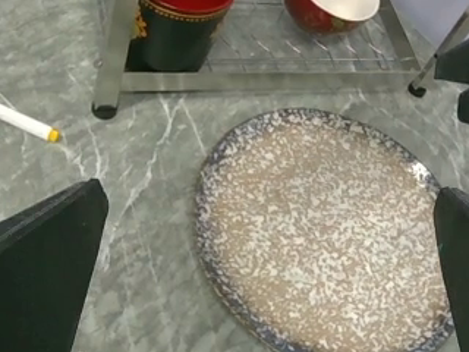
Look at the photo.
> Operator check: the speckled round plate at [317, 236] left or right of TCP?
right
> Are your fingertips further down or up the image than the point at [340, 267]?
up
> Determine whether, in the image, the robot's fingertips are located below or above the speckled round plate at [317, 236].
above
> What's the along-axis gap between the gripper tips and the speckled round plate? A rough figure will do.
around 18 centimetres
